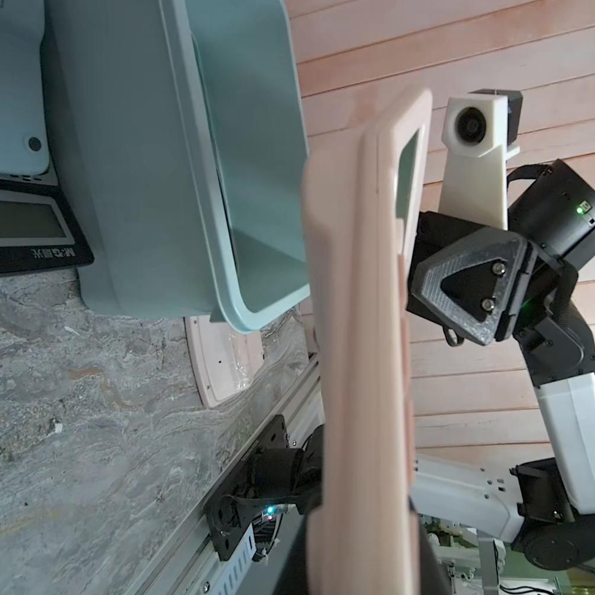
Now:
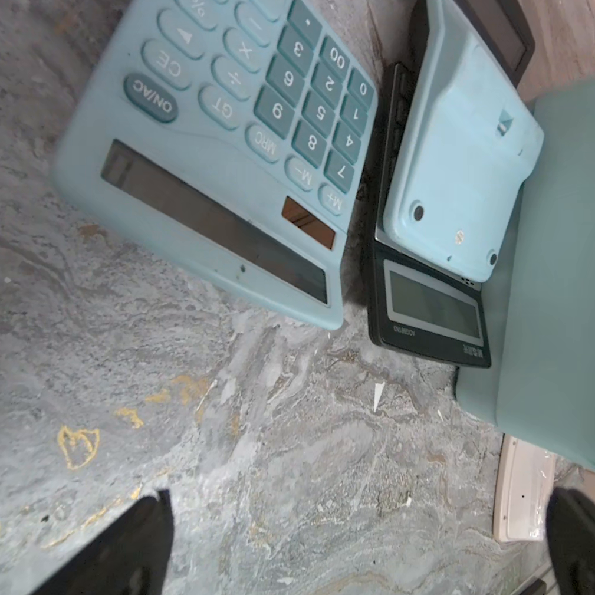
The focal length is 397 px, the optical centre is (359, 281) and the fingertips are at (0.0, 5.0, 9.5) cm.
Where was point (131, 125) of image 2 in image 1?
out of view
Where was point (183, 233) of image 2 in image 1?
out of view
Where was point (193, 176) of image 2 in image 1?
out of view
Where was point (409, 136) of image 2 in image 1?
out of view
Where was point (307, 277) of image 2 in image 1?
out of view
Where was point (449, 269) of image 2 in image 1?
out of view
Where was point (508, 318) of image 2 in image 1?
[95, 206]
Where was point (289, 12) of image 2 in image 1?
out of view
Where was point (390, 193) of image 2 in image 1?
out of view
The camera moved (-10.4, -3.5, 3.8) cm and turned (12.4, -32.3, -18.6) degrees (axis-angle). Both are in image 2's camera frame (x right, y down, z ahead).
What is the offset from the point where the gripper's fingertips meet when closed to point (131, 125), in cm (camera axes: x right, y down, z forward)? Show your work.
In image 1: out of view, so can't triangulate
Depth ~ 12.7 cm
Right of the camera ~ -7.3 cm
Down from the camera ~ -4.7 cm
From the fingertips = (right, down, depth) - fingertips = (-7.3, -4.7, 12.7) - (0.0, 5.0, 9.5) = (-7.3, -9.7, 3.2) cm
If I closed now, would that point be between the fingertips? no
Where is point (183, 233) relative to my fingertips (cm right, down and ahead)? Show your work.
In image 1: out of view, so can't triangulate
Depth ~ 12.8 cm
Right of the camera = (x - centre x) * depth / focal length = (183 - 359) * 12.8 / 397 = -5.7 cm
Down from the camera = (y - centre y) * depth / focal length = (233 - 281) * 12.8 / 397 = -1.5 cm
From the fingertips = (right, down, depth) - fingertips = (-5.7, -1.5, 12.8) - (0.0, 5.0, 9.5) = (-5.7, -6.5, 3.3) cm
If I closed now, would that point be between the fingertips? no
